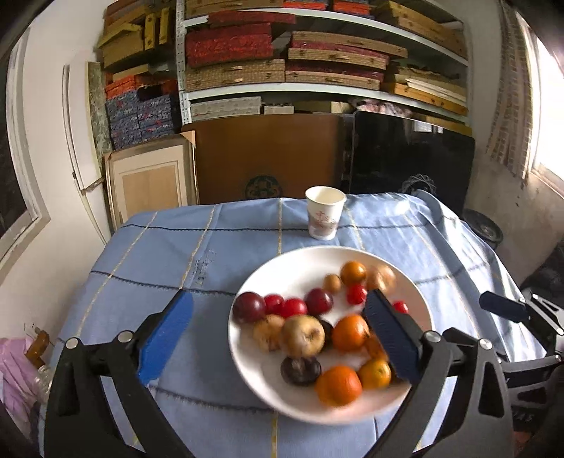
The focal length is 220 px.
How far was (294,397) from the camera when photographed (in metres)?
0.175

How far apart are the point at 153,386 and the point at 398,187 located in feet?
4.518

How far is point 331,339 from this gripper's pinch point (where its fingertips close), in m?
0.135

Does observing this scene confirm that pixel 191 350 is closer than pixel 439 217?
Yes

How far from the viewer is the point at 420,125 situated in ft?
3.074

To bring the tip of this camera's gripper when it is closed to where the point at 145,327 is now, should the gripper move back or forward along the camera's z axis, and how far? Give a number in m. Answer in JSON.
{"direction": "back", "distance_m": 0.058}

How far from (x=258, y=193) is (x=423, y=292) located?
1.076 m

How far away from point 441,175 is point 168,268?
1.505m

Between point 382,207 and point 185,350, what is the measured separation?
1.671 ft

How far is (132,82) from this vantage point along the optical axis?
895 millimetres

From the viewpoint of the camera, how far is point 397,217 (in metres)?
0.470

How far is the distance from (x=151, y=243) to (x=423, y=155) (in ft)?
4.541

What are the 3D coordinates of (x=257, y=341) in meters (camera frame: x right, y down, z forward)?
(-0.024, 0.124, 0.223)

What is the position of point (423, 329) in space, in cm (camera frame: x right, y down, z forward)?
(18.5, 12.4, 21.0)

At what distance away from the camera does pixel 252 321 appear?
235mm

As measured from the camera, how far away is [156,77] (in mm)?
1063

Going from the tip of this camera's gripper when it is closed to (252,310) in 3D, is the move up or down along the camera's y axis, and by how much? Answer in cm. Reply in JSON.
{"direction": "down", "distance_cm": 5.4}

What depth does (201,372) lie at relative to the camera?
0.681 feet

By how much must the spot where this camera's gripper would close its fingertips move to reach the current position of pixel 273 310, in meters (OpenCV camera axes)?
(-0.006, 0.060, 0.119)

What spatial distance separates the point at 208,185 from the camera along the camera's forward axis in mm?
1205

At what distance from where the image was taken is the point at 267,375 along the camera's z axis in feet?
0.647

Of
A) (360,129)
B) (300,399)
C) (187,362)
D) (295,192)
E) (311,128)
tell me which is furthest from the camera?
(295,192)

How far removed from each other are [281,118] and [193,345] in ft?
3.652

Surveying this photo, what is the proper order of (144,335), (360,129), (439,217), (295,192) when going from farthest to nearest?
(295,192), (360,129), (439,217), (144,335)

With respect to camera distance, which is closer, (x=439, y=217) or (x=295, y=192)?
(x=439, y=217)

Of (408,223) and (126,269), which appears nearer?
(126,269)

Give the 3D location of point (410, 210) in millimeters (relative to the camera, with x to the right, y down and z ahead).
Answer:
(345, -58, 493)
